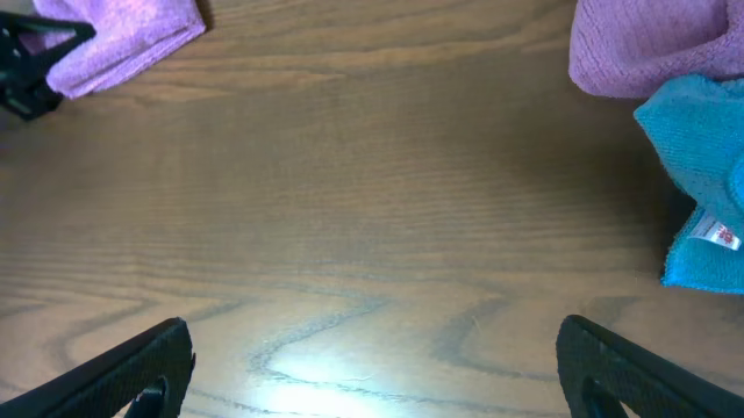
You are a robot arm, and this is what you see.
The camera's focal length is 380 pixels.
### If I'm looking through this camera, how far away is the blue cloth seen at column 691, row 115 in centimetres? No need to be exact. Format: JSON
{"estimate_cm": 20}

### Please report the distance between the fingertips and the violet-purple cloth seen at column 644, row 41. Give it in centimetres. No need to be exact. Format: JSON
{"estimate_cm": 28}

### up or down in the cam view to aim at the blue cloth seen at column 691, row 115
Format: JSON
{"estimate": "up"}

